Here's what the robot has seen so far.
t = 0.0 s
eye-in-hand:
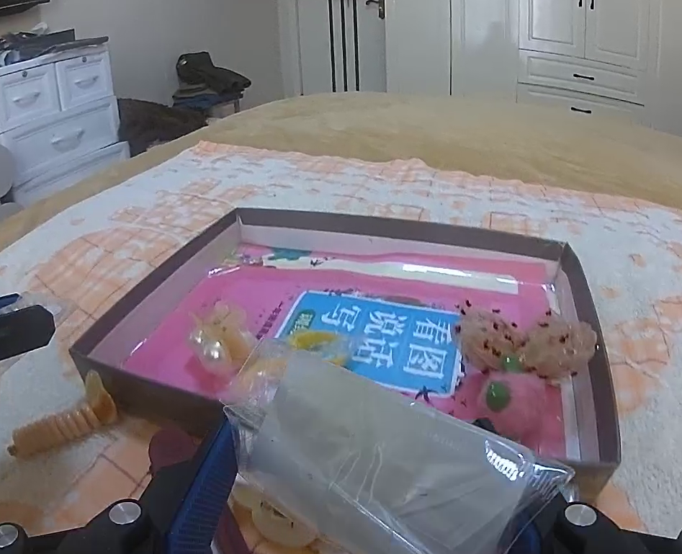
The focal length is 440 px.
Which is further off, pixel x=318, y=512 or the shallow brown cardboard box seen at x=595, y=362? the shallow brown cardboard box seen at x=595, y=362
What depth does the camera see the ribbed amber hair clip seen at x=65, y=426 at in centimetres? 20.5 centimetres
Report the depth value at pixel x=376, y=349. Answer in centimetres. 27.7 centimetres
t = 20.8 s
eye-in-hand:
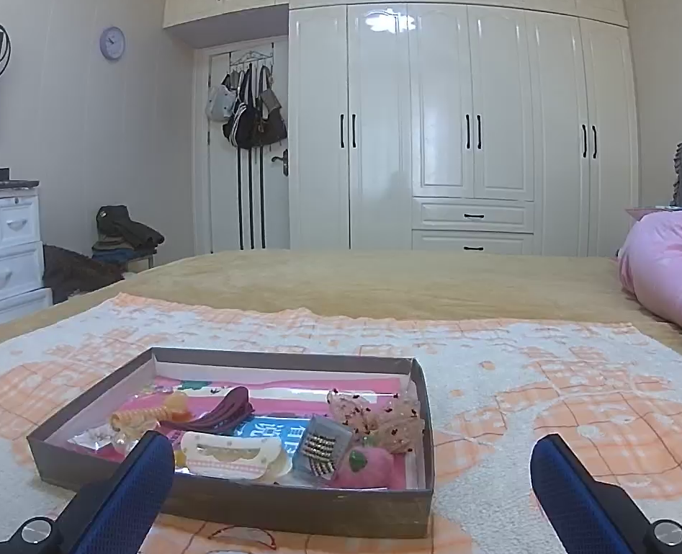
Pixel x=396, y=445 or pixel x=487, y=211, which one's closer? pixel x=396, y=445
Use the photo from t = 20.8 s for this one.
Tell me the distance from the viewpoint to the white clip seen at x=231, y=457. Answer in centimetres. 25.9 centimetres
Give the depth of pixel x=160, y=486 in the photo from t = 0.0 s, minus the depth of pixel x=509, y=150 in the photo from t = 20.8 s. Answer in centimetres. -251.5 centimetres
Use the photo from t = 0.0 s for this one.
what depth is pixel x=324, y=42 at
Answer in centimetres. 305.3 centimetres
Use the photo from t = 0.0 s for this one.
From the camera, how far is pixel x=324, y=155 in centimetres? 71.5 centimetres
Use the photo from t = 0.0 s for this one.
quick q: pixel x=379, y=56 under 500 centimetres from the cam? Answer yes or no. yes
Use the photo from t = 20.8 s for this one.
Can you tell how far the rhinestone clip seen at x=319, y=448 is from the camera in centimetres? 28.6 centimetres
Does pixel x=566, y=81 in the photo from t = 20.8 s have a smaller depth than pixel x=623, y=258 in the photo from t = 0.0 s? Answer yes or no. no
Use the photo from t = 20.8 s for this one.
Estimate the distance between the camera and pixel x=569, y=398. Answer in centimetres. 40.2 centimetres
